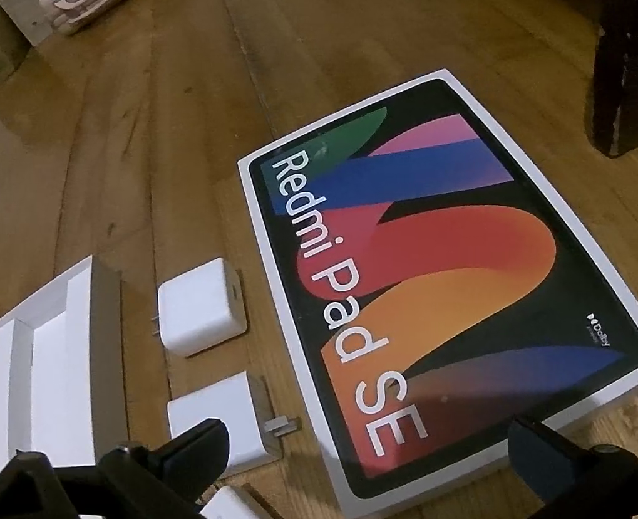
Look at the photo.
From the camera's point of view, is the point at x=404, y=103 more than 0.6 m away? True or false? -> False
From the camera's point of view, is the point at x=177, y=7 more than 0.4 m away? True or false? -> True
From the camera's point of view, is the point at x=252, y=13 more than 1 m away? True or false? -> False
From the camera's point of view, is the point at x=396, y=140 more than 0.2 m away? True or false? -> True
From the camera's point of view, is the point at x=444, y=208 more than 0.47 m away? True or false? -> False
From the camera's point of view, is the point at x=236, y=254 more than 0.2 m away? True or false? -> True
